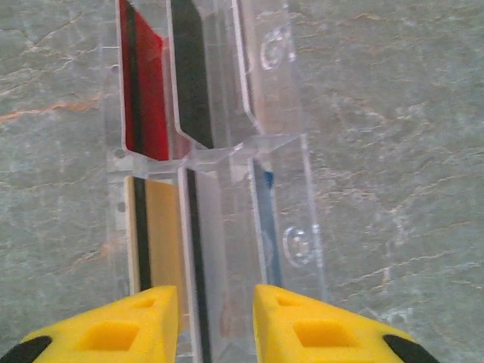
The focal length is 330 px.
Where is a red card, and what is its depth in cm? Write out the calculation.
Location: (152, 100)
Edge pixels: (139, 13), (147, 156)
Apparent size = sqrt((147 - 139)^2 + (156 - 13)^2) = 143 px
Physical size ≈ 8.4 cm
Distance from the camera = focal length * physical size / apparent size = 330 * 8.4 / 143 = 19.4 cm
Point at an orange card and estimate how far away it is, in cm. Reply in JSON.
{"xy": [162, 229], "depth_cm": 18.4}
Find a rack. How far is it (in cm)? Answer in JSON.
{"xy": [279, 143], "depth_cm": 23.5}
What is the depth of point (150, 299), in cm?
8.1
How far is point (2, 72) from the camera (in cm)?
22.8
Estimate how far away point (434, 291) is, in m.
0.244
